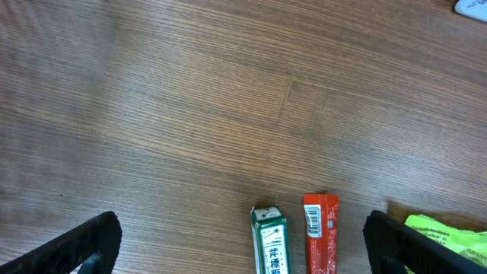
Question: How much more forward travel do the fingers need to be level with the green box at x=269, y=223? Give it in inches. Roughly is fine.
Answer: 4 in

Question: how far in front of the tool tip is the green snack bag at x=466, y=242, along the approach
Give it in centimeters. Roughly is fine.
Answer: 12 cm

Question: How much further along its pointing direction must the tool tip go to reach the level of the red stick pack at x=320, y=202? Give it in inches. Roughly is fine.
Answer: 5 in

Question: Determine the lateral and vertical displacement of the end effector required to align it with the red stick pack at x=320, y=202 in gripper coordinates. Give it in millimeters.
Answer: right 77 mm, down 95 mm

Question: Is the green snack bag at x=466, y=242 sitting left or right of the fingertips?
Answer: right

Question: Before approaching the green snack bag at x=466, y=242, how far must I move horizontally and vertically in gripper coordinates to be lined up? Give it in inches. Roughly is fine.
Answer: right 9 in, down 6 in

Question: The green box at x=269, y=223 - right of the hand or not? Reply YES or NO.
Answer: YES

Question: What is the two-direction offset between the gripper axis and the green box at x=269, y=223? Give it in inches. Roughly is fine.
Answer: right 1 in, down 4 in

